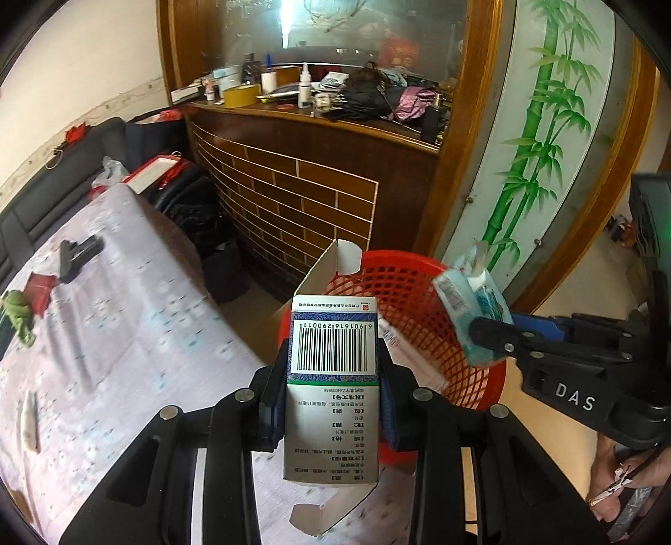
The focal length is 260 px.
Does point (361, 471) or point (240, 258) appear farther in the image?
point (240, 258)

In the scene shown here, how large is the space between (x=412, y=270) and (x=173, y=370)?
27.6 centimetres

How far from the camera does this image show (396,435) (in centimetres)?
6.3

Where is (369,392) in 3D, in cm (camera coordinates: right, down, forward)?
(1.2, 4.0, 8.3)

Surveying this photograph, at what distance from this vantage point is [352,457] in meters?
0.07

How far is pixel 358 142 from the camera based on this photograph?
1.412ft

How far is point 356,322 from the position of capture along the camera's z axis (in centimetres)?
9.5

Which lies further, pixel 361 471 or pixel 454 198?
pixel 454 198

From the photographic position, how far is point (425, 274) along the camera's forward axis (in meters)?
0.27

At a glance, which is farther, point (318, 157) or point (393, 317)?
point (318, 157)

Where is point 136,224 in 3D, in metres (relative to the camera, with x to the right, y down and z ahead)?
(-0.355, -0.097, 0.357)

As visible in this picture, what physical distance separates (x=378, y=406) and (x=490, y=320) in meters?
0.10

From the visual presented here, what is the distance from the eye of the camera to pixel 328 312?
0.10 m

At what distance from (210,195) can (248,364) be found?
3.157 ft

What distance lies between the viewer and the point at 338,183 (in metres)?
0.53

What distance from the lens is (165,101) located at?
3.451 feet

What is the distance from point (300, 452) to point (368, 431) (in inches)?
0.98

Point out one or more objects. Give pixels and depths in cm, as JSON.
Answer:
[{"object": "white-and-green medicine box", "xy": [334, 377], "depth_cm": 8.6}, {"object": "brick-patterned wooden counter", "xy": [302, 201], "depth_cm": 64.0}, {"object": "table", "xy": [126, 336], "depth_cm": 23.2}, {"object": "red basket", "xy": [424, 268], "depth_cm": 26.6}]
